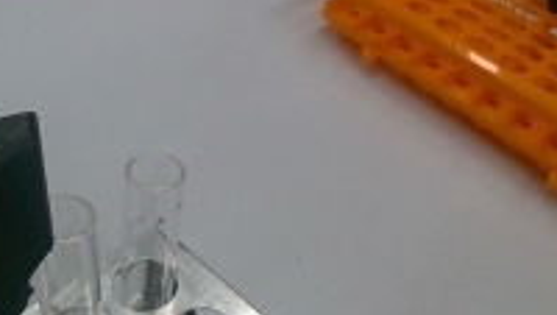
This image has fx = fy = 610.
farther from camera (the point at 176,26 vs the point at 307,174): The point at 176,26
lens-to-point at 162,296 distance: 17.3 centimeters
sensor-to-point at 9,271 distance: 7.9 centimeters
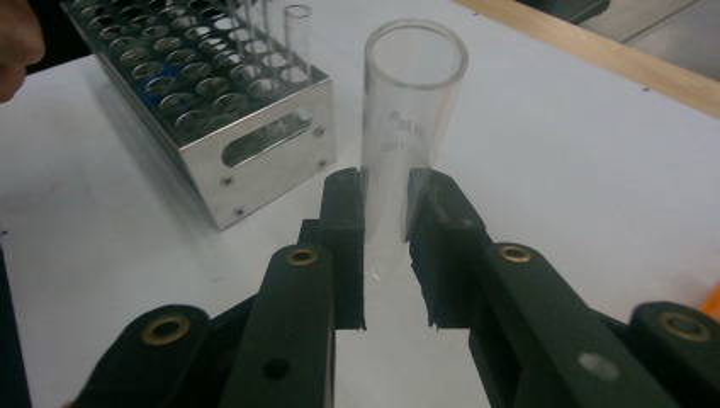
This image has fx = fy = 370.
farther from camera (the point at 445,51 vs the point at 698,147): The point at 698,147
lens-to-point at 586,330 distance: 5.5 centimeters
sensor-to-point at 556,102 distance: 32.6 centimeters
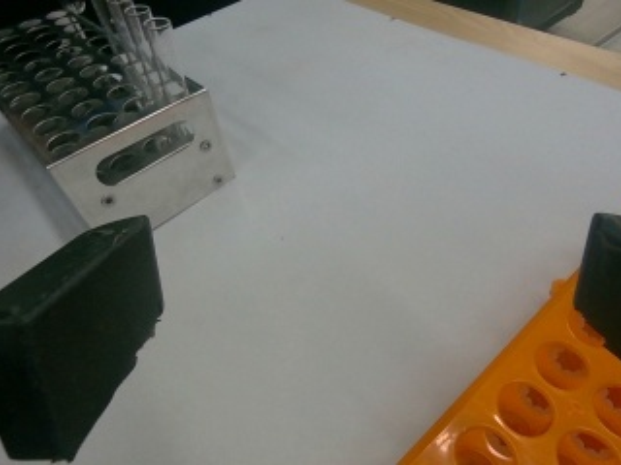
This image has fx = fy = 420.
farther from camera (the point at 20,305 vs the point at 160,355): The point at 160,355
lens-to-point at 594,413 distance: 13.4 centimeters
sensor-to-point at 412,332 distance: 21.6 centimeters
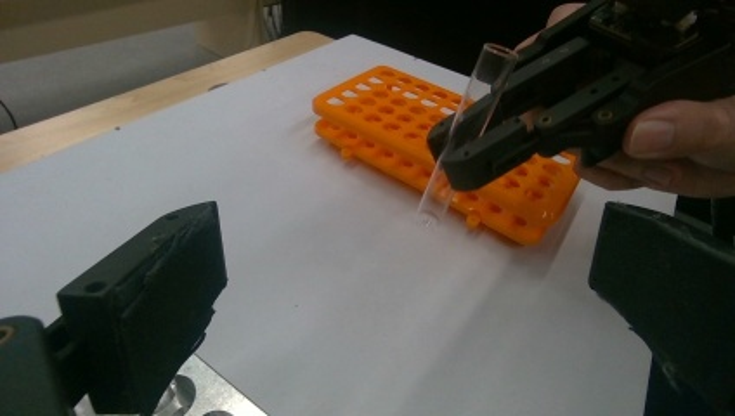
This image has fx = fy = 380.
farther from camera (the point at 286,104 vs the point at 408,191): The point at 286,104
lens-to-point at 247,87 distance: 46.6 centimeters
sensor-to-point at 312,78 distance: 49.8 centimeters
